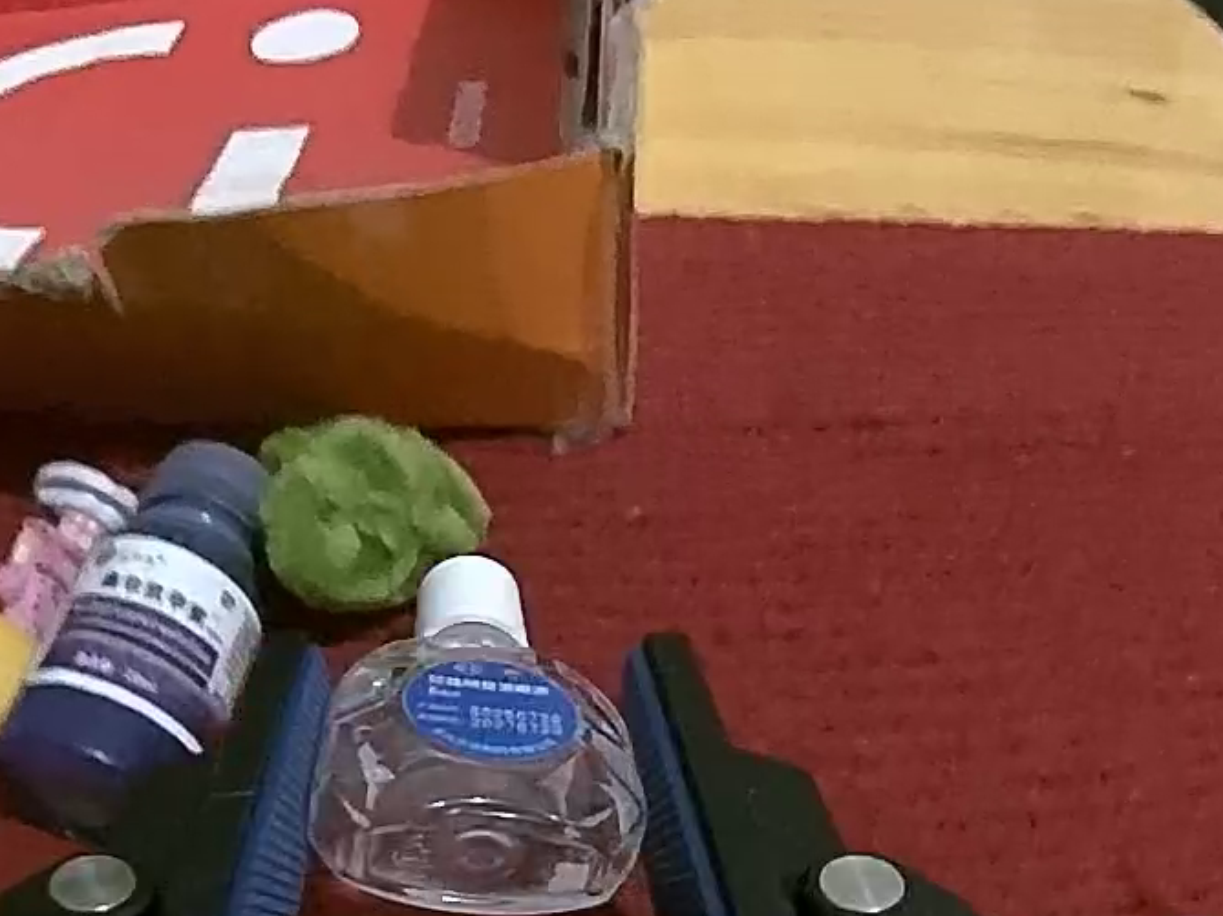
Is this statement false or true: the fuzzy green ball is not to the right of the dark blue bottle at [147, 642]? false
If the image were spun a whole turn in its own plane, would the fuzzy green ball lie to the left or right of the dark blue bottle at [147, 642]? right
